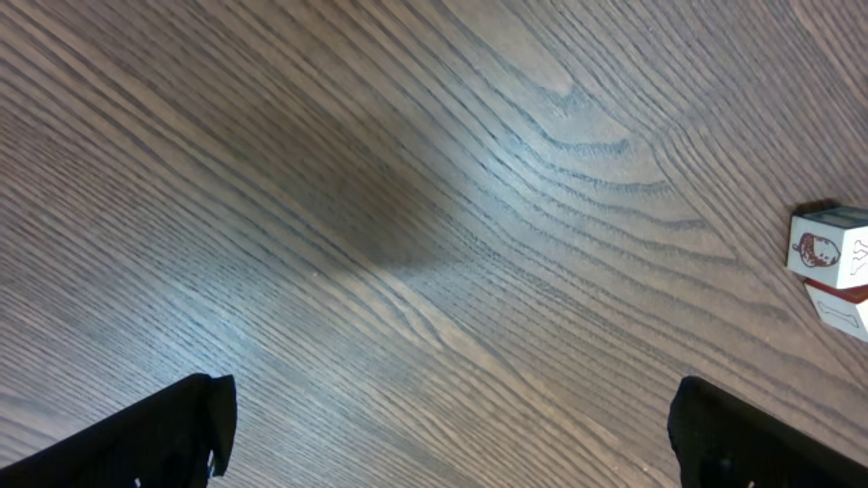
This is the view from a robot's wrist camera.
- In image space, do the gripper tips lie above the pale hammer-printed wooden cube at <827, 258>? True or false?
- False.
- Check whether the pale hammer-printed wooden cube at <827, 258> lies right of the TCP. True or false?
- True.
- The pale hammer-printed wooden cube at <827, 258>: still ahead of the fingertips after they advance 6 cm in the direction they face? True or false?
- True.
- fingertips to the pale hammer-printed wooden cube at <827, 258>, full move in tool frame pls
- 19.0 cm right; 2.6 cm down; 11.6 cm forward.
